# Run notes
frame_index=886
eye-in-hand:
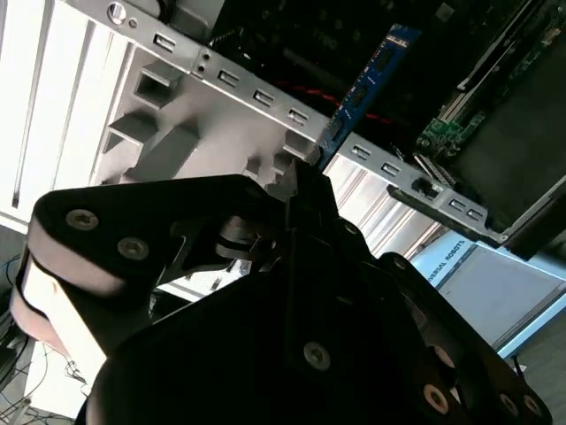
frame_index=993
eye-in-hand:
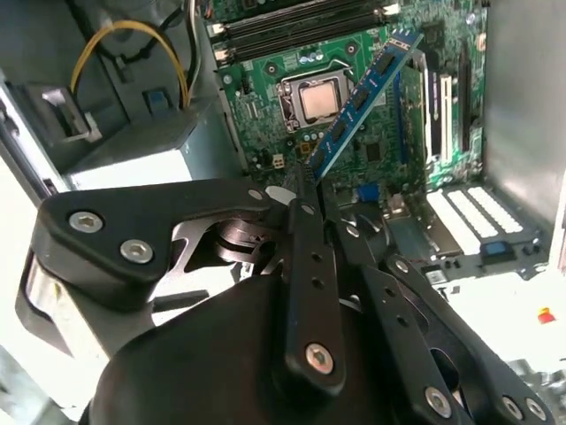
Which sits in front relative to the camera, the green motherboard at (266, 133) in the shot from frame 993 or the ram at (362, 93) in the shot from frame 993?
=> ram
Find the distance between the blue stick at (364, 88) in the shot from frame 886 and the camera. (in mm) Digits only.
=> 151
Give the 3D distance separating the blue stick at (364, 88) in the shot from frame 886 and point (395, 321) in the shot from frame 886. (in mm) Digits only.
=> 104
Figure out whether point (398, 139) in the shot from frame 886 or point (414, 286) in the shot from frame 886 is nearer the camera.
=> point (414, 286) in the shot from frame 886
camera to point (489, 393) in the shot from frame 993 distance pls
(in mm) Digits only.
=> 81
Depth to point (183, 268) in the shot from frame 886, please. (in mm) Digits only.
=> 102
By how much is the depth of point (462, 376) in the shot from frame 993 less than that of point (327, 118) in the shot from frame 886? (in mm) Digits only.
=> 111
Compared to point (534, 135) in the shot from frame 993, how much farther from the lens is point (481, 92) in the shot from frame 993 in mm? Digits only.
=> 56
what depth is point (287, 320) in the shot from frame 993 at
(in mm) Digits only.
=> 71
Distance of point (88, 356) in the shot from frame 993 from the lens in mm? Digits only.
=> 70
